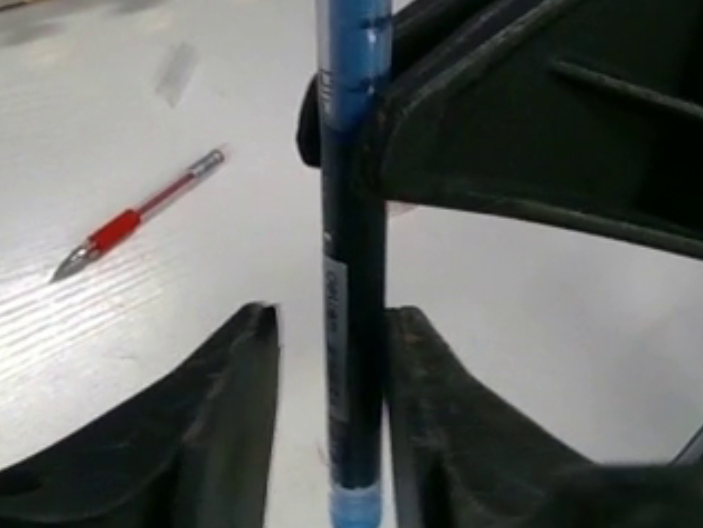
how far away is the spot at pixel (105, 377) from the camera in this shot
A rough figure will do. 41 centimetres
How far is the red pen at (139, 214) from the spot at pixel (219, 404)? A rough figure will do. 37 centimetres
How far are the spot at pixel (34, 30) and the spot at pixel (343, 279) from each other? A rough figure will do. 41 centimetres
If I'm looking through this camera, how far away is the red pen at (139, 214)? A rough figure will do. 45 centimetres
